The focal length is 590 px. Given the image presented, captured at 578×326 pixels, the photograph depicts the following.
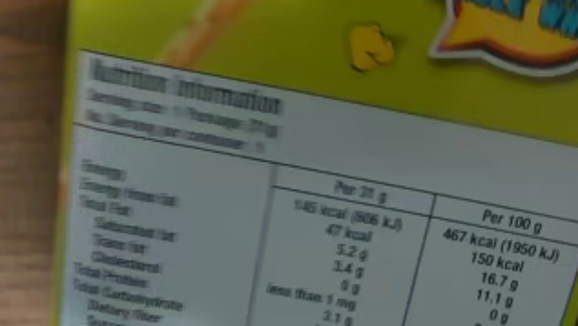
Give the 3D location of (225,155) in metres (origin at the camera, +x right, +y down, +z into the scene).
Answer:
(-0.009, -0.001, 0.082)

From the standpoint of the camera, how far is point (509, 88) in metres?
0.08

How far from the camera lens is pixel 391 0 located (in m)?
0.08

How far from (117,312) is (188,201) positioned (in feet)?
0.07

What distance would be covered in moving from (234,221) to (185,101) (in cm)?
1.8

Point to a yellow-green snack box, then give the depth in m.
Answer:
(343, 228), 0.083 m

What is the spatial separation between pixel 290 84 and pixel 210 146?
0.045 feet

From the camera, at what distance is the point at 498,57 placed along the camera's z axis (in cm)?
7.7

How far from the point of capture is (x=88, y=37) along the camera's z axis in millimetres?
82

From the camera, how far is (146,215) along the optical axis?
8.4 cm

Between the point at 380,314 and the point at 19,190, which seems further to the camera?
the point at 19,190

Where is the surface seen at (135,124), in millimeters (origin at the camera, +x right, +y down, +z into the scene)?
(-21, -5, 82)

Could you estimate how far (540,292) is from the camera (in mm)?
83

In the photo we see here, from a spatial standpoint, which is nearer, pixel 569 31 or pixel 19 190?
pixel 569 31

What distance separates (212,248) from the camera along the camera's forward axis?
84mm

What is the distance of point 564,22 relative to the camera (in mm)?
76

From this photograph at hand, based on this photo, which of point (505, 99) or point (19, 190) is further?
point (19, 190)
